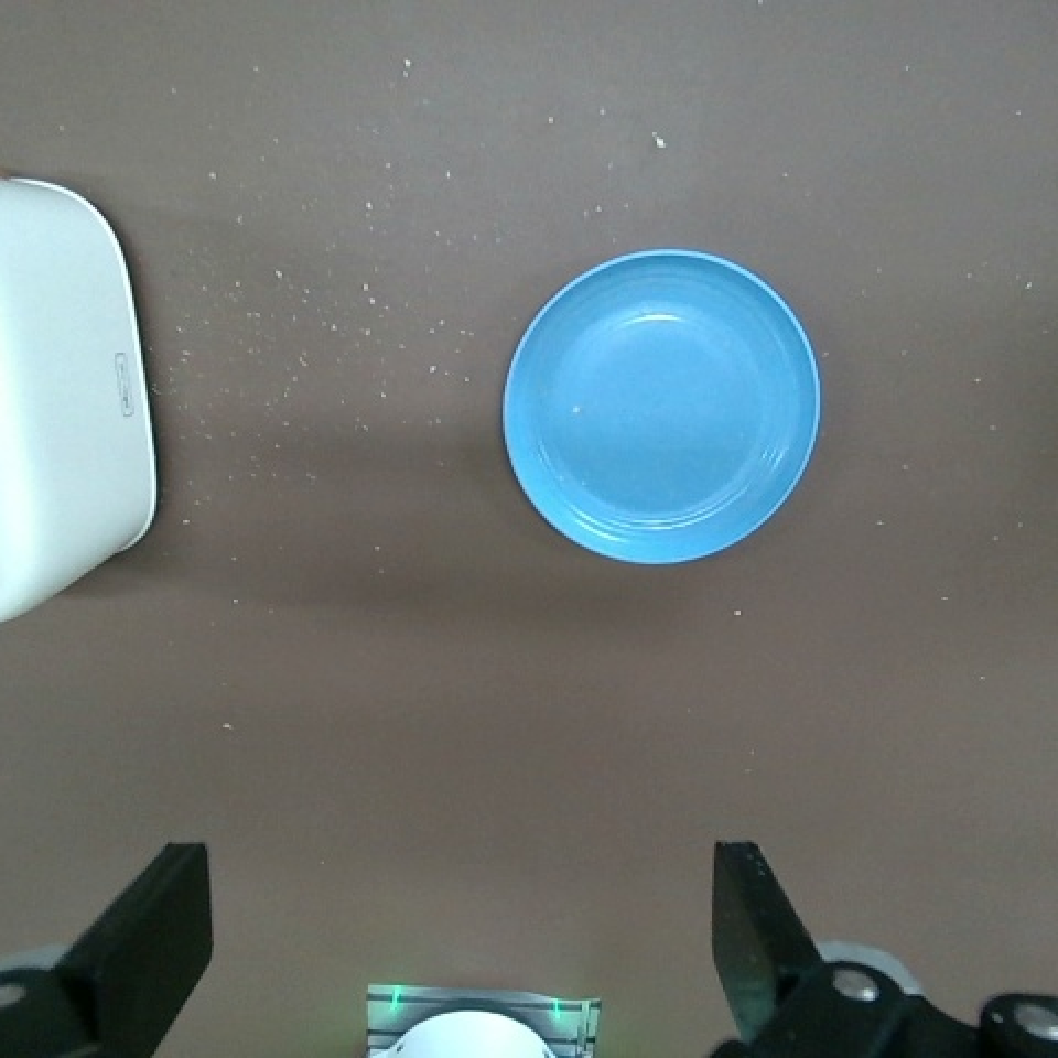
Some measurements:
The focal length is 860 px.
Query: How wide must the gripper open to fit around the blue plate at (662, 406)?
Result: 19.9 cm.
Query: Tell me the distance from the viewpoint to the toaster at (27, 373).
Result: 40.8 cm.
